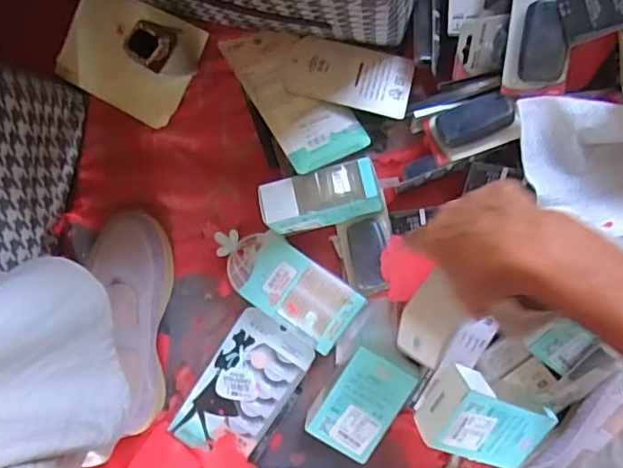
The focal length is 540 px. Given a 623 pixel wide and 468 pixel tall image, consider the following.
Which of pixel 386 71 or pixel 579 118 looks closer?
pixel 579 118

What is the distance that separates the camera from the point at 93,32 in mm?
572

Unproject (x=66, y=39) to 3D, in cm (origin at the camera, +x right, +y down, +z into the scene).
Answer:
(-26.4, -21.0, 58.6)

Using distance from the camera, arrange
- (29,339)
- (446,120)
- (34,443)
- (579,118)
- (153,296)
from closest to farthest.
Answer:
1. (34,443)
2. (29,339)
3. (579,118)
4. (446,120)
5. (153,296)

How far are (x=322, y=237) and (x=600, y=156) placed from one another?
0.267 metres

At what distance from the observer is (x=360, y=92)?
0.523 meters

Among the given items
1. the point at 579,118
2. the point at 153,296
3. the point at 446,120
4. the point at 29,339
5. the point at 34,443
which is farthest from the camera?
the point at 153,296

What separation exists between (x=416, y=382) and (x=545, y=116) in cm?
27.1

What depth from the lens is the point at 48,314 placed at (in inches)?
15.90

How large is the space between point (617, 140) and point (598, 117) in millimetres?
27

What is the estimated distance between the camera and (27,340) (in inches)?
15.17

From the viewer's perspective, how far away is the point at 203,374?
0.593 m

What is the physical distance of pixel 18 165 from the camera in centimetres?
50.4

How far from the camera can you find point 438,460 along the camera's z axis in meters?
0.575

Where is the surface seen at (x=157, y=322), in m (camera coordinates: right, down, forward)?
(-0.166, 0.096, 0.587)

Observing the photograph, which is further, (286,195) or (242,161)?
(242,161)

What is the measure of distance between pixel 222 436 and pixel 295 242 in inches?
8.96

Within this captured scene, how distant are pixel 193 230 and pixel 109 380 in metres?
0.178

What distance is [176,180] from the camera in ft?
1.924

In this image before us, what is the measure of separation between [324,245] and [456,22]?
246 millimetres

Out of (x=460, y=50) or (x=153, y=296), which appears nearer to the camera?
(x=460, y=50)

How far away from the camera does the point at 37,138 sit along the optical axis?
522mm

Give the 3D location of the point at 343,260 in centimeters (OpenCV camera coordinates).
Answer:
(3.3, 2.7, 56.3)
